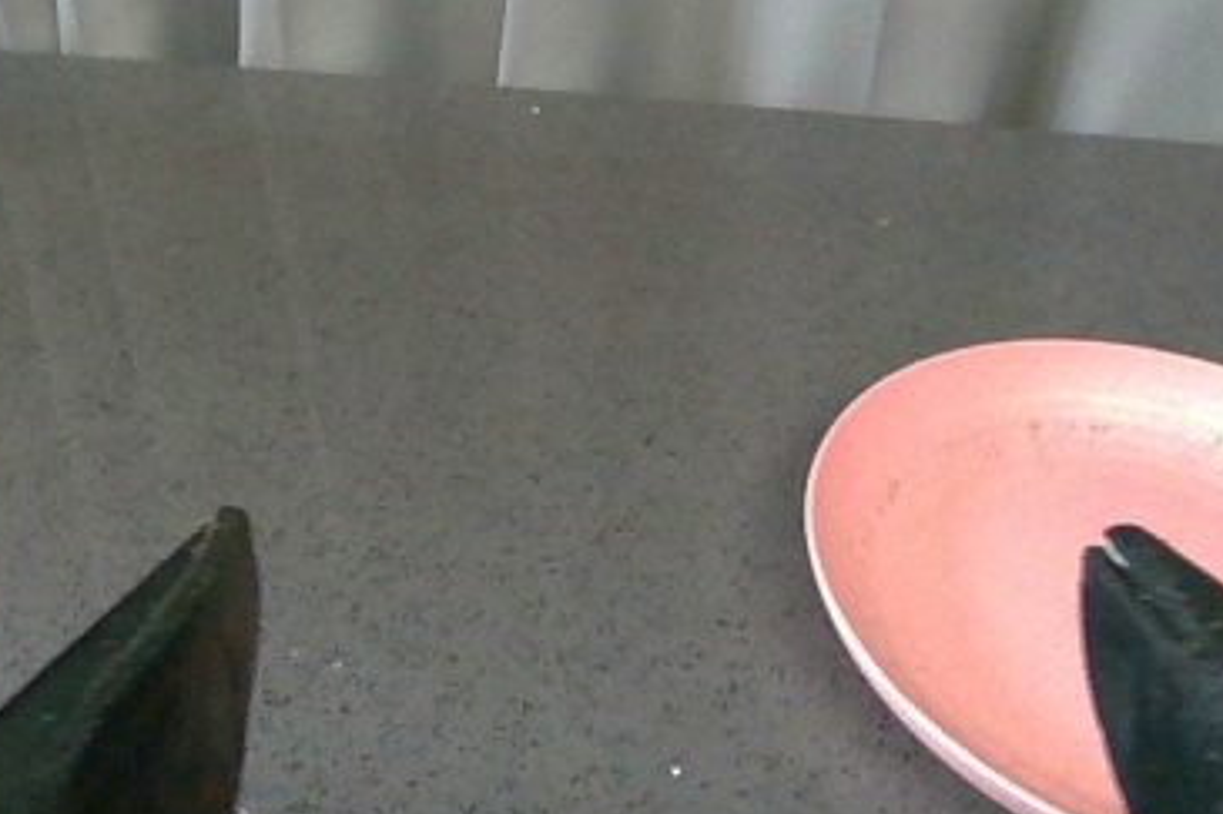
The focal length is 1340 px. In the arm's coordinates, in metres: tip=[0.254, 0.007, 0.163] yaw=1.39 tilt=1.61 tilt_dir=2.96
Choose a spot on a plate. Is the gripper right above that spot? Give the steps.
Plate: at (966, 480)
Going straight down, the gripper lands: below the image
Offset right in the image ≈ 0.149 m
Offset up in the image ≈ 0.302 m
Image right, in the arm's axes = (cos(yaw), sin(yaw)) = (cos(1.39), sin(1.39)) = (0.180, 0.984)
Image up, in the arm's axes = (-sin(yaw), cos(yaw)) = (-0.984, 0.180)
Move = offset right × image right + offset up × image up = 0.149 × (0.180, 0.984) + 0.302 × (-0.984, 0.180) = (-0.270, 0.201) m
Goal = tip + move = (0.254, 0.007) + (-0.270, 0.201) = (-0.016, 0.208) m
Length of the move = √((-0.270)² + 0.201²) = 0.337 m
Lined up (within 0.02 m)? 0.337 ≥ 0.02, so no
